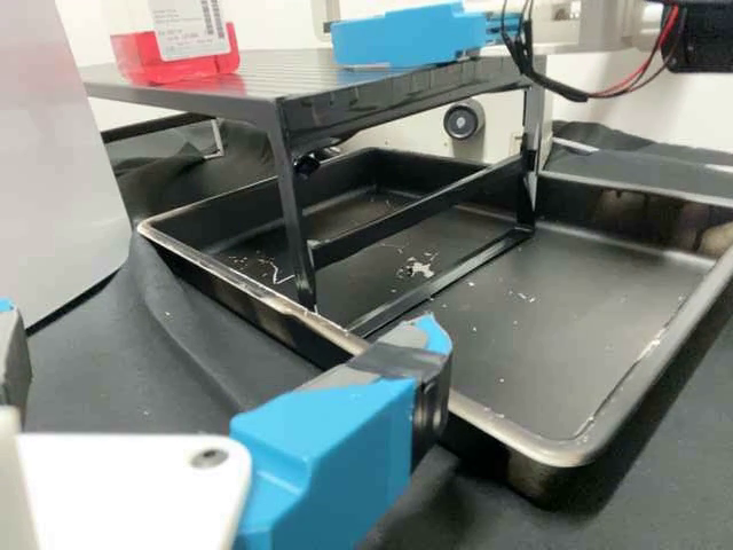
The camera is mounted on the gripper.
The camera is separated from the tray at pixel (x=550, y=450) by 0.189 metres.
The camera is separated from point (x=654, y=447) by 0.246 metres.
The camera is separated from point (x=221, y=157) by 0.809 metres.
The camera is separated from point (x=603, y=320) by 0.335 metres.
The camera is separated from point (x=65, y=109) by 0.387 metres.
